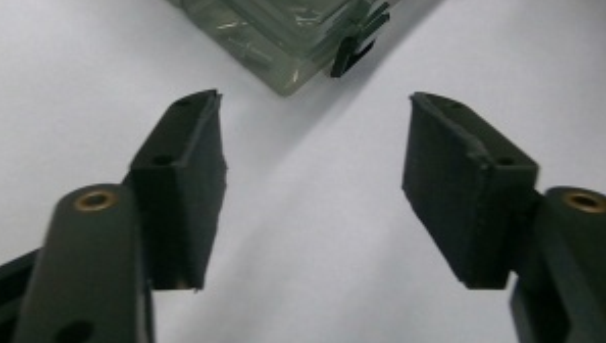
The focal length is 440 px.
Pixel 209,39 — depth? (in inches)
7.7 inches.
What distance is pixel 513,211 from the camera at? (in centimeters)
8.3 centimeters.
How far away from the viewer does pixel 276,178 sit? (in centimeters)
17.4 centimeters.
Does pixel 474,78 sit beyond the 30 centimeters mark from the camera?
No.
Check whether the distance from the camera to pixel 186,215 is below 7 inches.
Yes.
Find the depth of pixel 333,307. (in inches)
6.2 inches.
